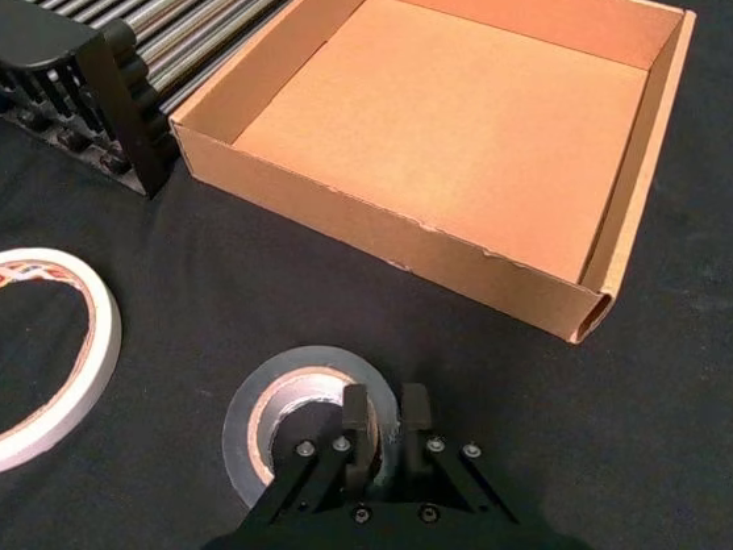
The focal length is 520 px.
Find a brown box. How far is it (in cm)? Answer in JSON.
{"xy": [377, 242], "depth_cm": 22.8}
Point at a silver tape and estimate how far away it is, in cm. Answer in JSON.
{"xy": [283, 412], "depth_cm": 19.0}
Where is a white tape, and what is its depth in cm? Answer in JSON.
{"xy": [36, 351], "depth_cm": 21.3}
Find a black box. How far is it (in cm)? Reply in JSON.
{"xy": [21, 37], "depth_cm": 19.2}
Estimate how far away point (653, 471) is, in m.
0.183
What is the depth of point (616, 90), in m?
0.300
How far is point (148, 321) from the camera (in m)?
0.220
